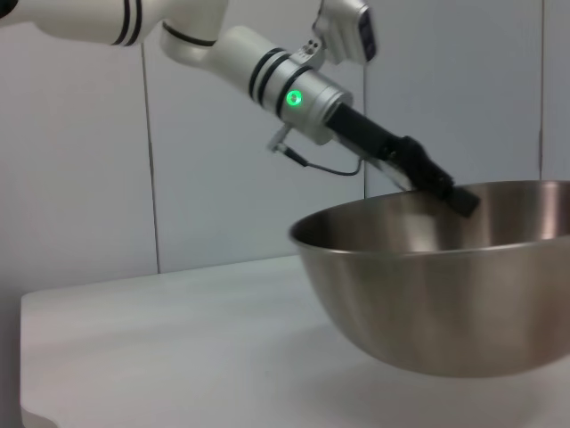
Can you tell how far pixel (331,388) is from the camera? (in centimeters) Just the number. 43.6
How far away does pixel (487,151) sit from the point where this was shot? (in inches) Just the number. 28.7
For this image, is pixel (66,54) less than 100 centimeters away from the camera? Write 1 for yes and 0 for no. 1
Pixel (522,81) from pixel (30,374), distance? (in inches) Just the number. 24.6
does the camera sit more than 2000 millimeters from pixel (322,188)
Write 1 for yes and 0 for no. 0
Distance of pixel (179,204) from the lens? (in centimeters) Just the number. 83.0
